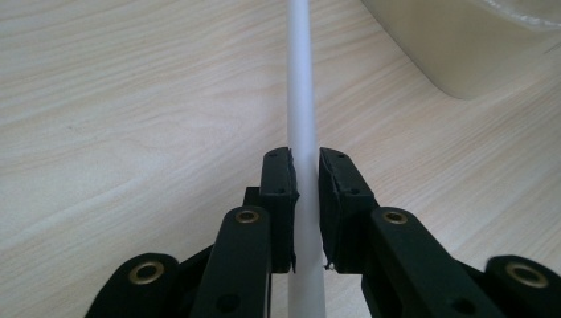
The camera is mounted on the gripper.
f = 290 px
How far away from the viewer does the surface at <69, 304> sit? Report lengths in mm. No need to be exact. Tell me briefly.
Roughly 128 mm.
The long thin white stick at pixel <302, 100> is how far from the camera? Report lengths in mm. No need to be exact. Answer in a sentence.
The depth is 129 mm.
Tell me how far into the scene the surface at <11, 210> sits, measured from the camera. Report lengths in mm. No need to be exact. Answer in a sentence.
I'd estimate 139 mm.
distance from camera to the surface at <87, 247>? Report lengths in mm. No need to be exact. Tell me briefly.
137 mm from the camera.
